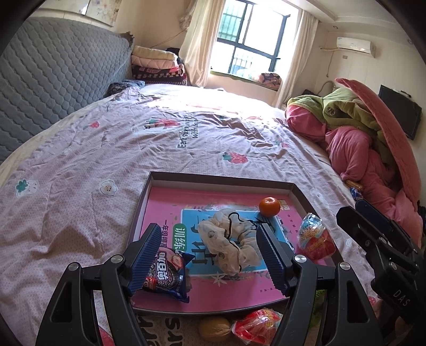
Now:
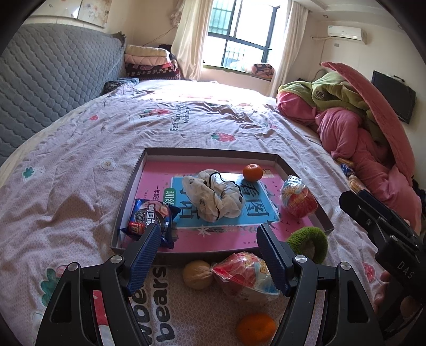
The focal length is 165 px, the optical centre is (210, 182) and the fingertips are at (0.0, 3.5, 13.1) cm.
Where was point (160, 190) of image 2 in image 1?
[168, 226]
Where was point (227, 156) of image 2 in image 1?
[241, 184]
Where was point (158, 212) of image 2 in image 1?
[170, 263]
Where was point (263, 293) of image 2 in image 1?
out of view
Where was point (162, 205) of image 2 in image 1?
[175, 254]
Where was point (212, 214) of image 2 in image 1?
[230, 263]
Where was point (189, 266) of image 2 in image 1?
[207, 324]
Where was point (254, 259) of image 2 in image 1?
[276, 318]
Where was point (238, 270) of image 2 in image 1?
[260, 332]
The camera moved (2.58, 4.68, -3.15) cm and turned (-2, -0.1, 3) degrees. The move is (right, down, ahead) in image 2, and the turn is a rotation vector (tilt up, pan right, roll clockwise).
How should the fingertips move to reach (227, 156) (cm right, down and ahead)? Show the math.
Match in image 1: (241, 184)
Lens distortion: small
With the camera's turn undone = (241, 184) rotated by (2, 0.1, -3) degrees = (241, 177)
Parallax in y = 177 − 156 = 21 px
Pixels from centre = 177 − 182 = -5 px
Depth = (focal length × move down − pixels from centre × move ahead) / parallax = (165 × 4.68 − (-5) × (-3.15)) / 21 = (772.2 − 15.75) / 21 = 756.45 / 21 = 36.0 cm
Right of the camera ≈ 3.8 cm
Down from the camera ≈ -5.8 cm
Offset = (right, down, depth) − fingertips = (3.8, -5.8, 36.0) − (0.0, 3.5, 13.1) = (3.8, -9.3, 22.9) cm
Would the fingertips close on that exact spot? no
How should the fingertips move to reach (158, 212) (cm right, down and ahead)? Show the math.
Match in image 1: (170, 263)
Lens distortion: too large to triangulate
Estimated depth ≈ 19.3 cm
Right of the camera ≈ -6.4 cm
Down from the camera ≈ 3.7 cm
Offset = (right, down, depth) − fingertips = (-6.4, 3.7, 19.3) − (0.0, 3.5, 13.1) = (-6.4, 0.2, 6.2) cm
Would the fingertips close on that exact spot? no
